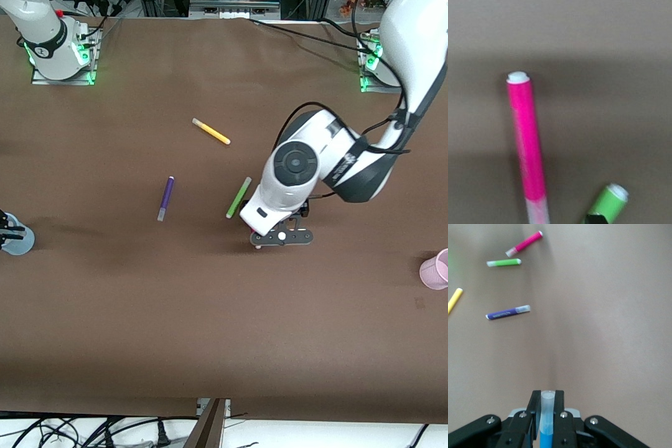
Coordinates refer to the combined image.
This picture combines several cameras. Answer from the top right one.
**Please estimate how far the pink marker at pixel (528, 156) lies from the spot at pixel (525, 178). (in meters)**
0.019 m.

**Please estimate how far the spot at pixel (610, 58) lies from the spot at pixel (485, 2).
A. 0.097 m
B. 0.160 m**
A

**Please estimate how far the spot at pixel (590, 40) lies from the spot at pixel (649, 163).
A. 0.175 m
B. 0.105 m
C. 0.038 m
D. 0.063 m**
B

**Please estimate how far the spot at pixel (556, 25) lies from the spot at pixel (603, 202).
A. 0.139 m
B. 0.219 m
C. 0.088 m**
A

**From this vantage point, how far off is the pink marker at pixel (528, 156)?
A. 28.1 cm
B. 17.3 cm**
A

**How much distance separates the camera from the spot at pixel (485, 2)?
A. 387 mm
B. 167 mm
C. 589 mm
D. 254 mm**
D

